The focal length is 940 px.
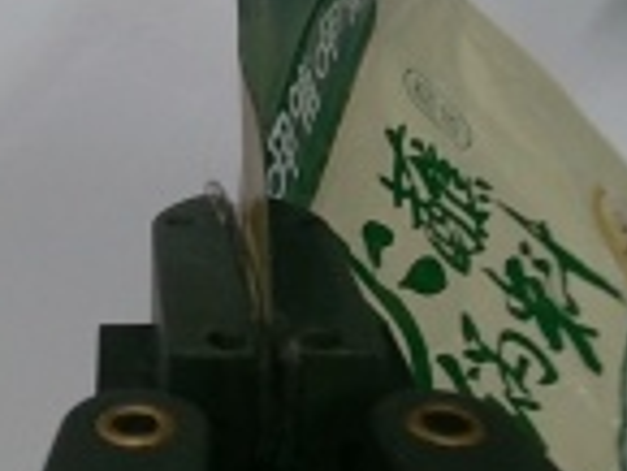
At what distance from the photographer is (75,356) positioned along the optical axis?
21.4cm

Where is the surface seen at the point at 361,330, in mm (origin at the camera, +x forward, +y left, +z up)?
(88, -4, -9)

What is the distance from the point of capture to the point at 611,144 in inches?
9.92

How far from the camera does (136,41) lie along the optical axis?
0.869 feet

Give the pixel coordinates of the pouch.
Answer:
(521, 287)

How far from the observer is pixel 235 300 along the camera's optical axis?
92 millimetres

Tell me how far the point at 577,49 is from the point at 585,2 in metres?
0.02

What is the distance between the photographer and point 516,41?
27.3 cm

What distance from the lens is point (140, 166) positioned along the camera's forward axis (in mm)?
243

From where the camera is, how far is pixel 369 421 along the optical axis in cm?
7.8

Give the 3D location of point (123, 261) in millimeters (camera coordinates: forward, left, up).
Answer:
(228, 47, -6)

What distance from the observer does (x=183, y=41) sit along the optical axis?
0.27m
